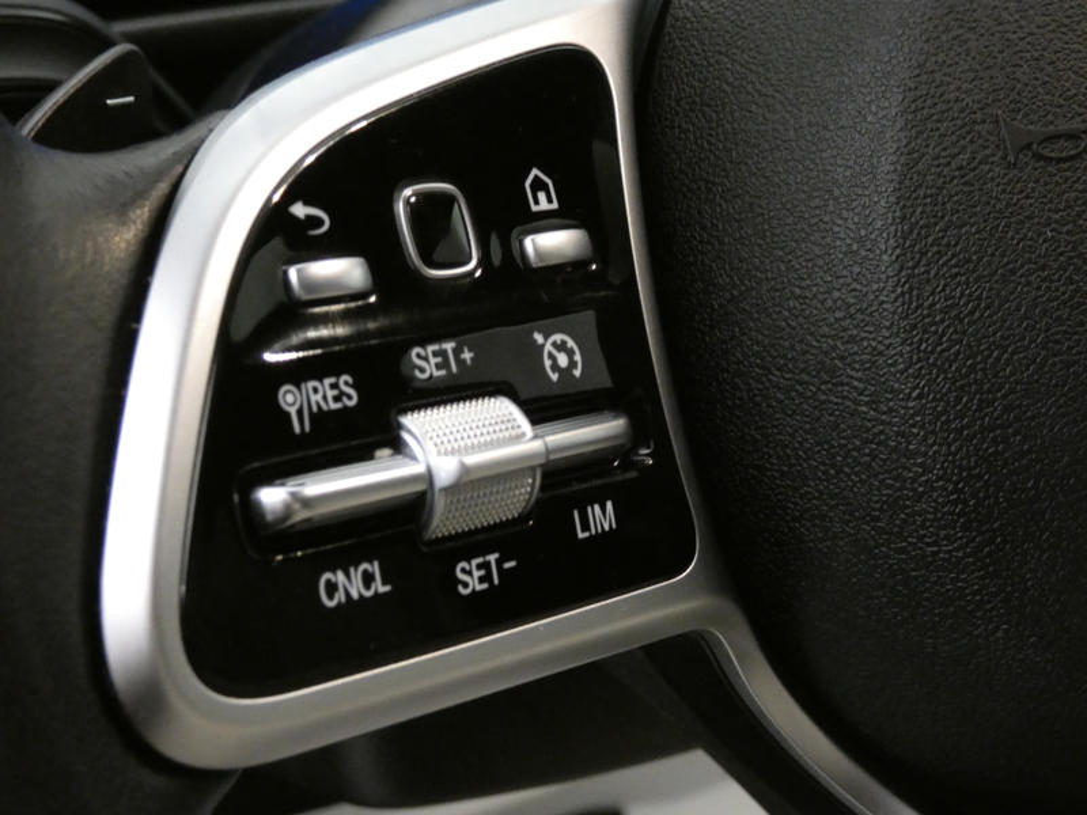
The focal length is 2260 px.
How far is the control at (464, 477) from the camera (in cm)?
22.6
